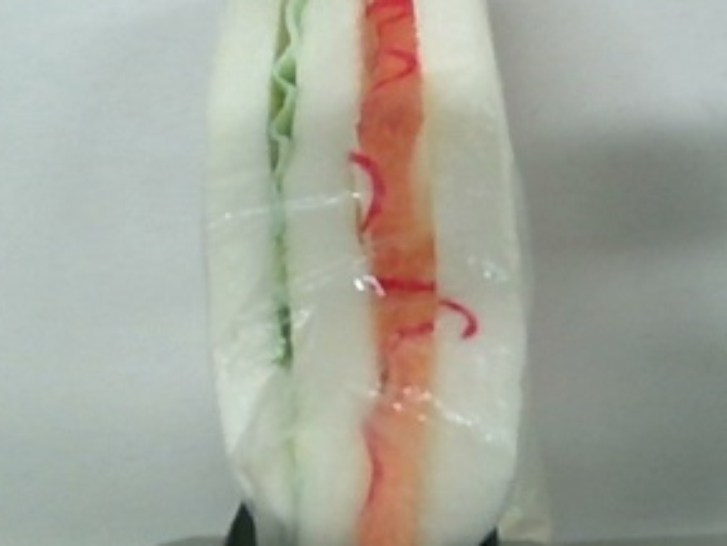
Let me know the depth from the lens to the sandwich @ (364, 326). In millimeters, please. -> Depth: 135 millimeters.
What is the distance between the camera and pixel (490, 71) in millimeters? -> Roughly 143 millimeters from the viewpoint.
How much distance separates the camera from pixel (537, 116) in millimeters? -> Maybe 244 millimeters.
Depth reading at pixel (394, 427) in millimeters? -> Roughly 130 millimeters.
